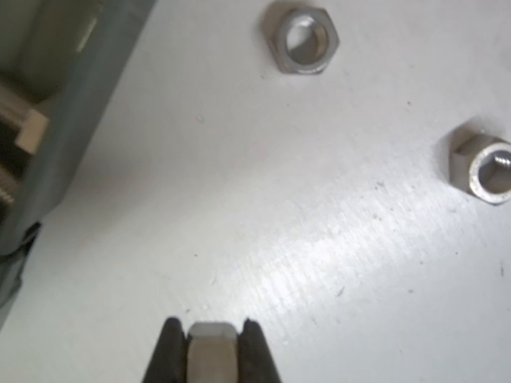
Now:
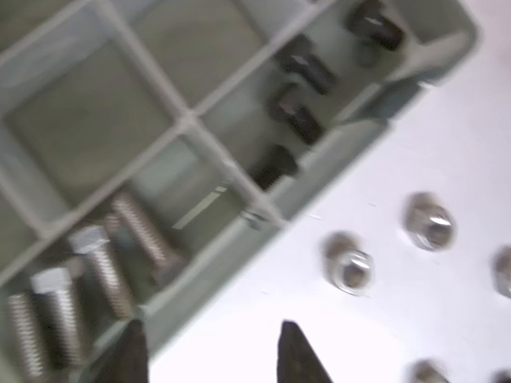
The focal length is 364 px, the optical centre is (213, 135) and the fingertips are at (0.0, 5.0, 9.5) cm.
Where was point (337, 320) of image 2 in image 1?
[300, 132]
